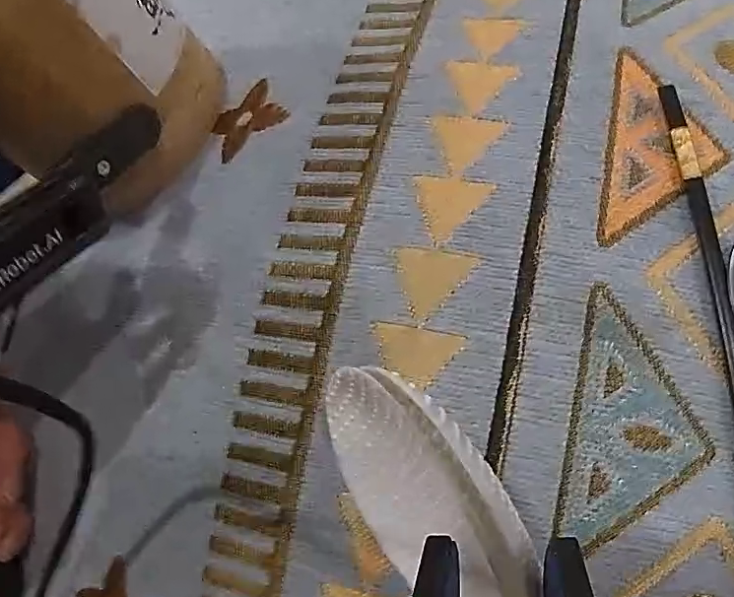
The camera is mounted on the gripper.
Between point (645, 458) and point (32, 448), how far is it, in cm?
About 24.2 cm
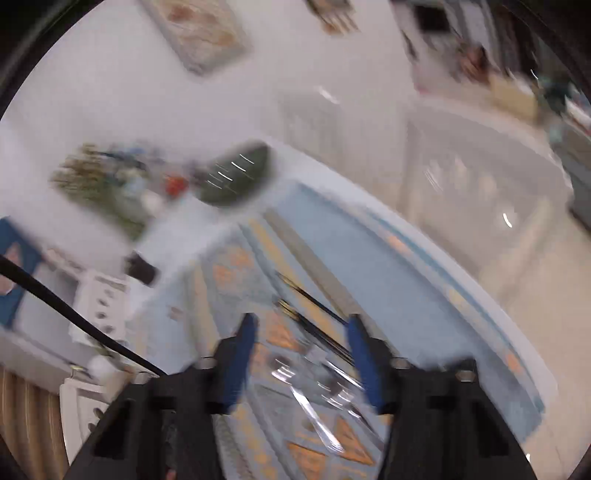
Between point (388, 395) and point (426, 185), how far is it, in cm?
About 46.6 cm
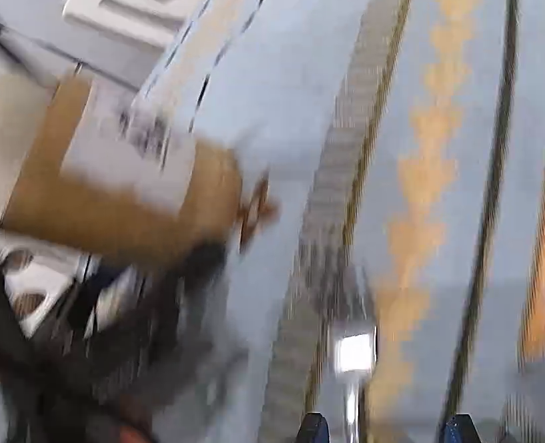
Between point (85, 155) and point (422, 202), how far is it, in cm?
About 16.1 cm
